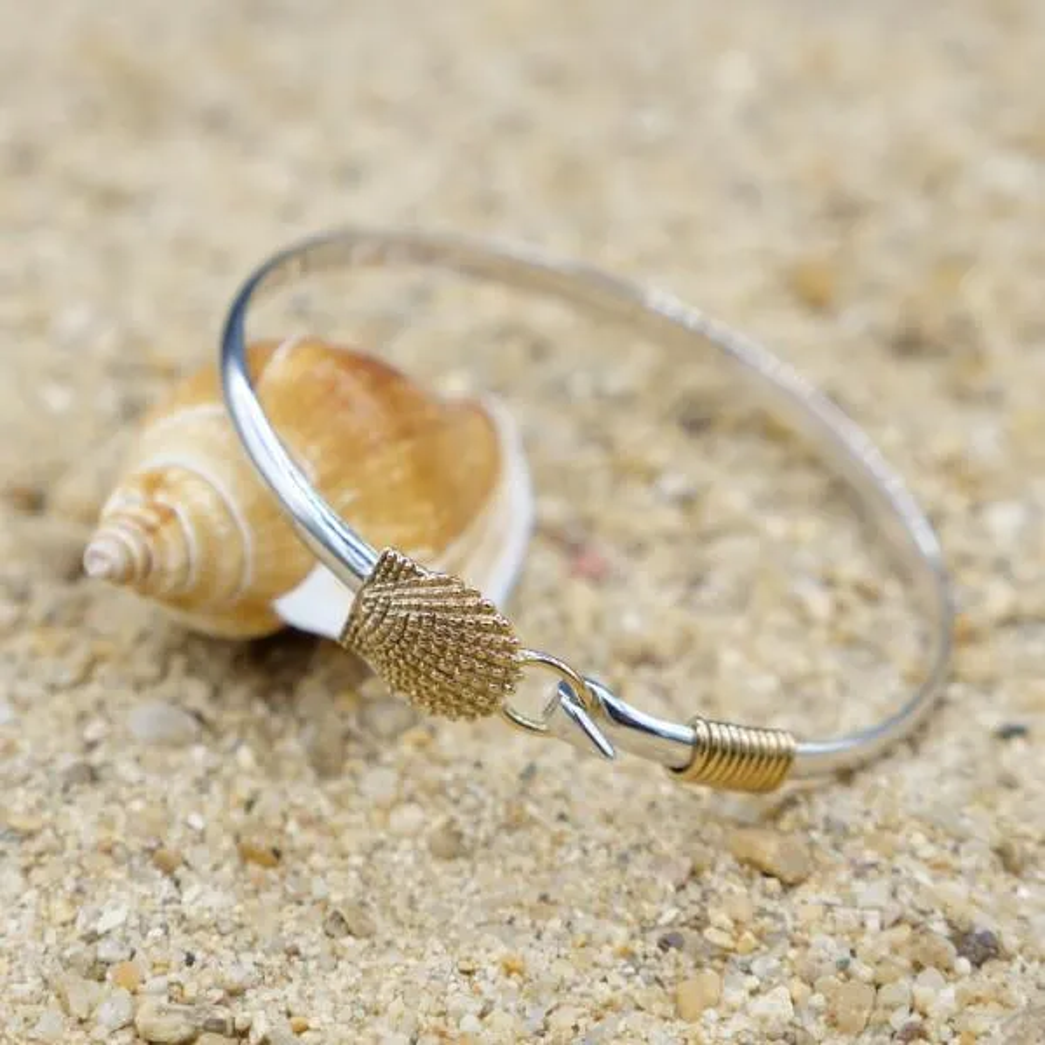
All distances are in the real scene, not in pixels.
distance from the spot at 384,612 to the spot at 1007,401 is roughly 86 mm
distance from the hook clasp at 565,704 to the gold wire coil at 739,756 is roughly 15 mm
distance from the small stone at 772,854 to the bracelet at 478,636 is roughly 31 mm
